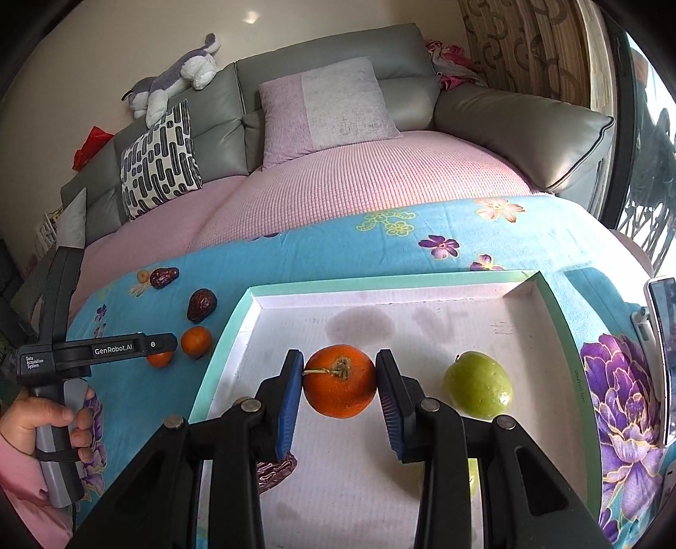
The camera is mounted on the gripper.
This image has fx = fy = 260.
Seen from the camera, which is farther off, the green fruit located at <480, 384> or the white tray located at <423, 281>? white tray
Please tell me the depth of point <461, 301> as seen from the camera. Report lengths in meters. 0.221
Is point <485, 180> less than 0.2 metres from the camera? no
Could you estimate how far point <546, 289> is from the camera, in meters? 0.175
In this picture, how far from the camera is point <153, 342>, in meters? 0.191
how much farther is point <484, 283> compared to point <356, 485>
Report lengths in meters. 0.072
